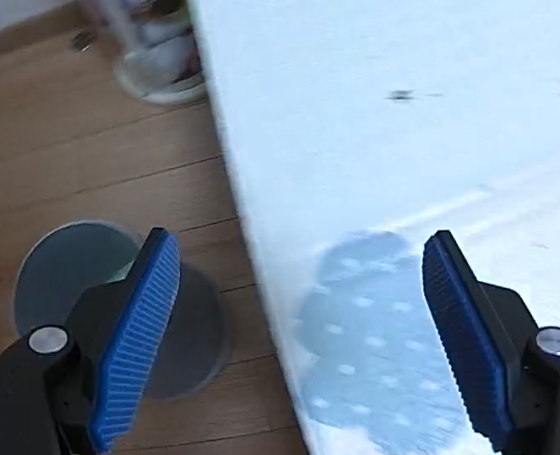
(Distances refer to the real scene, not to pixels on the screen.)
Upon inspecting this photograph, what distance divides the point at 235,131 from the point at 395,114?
121 mm

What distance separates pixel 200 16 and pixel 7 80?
0.873 meters

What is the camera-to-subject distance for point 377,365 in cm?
32.7

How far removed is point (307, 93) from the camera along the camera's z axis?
388 mm

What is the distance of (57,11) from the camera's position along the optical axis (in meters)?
1.023

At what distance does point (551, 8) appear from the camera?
37.7 cm

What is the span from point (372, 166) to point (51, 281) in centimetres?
52.7

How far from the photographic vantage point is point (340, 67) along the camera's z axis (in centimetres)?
38.9

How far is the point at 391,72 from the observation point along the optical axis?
38.2cm

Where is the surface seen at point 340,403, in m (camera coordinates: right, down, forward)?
(0.037, 0.116, 0.323)

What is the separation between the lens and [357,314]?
13.27 inches

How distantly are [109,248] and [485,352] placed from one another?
2.347 feet

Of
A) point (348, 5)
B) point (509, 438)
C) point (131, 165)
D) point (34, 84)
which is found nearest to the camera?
point (509, 438)

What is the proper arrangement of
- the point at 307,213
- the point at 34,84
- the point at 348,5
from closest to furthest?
the point at 307,213 → the point at 348,5 → the point at 34,84

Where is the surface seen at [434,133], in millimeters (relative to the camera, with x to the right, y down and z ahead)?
(112, -66, 363)

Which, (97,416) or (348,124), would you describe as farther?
(348,124)

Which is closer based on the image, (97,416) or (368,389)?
(97,416)

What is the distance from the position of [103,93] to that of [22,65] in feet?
0.857

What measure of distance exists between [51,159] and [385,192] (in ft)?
2.751

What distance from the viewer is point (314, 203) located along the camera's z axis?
14.23 inches

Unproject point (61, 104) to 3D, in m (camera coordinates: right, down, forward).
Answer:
(-0.471, -0.245, 1.025)

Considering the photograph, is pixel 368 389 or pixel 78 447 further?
pixel 368 389

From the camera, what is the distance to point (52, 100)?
3.384 ft
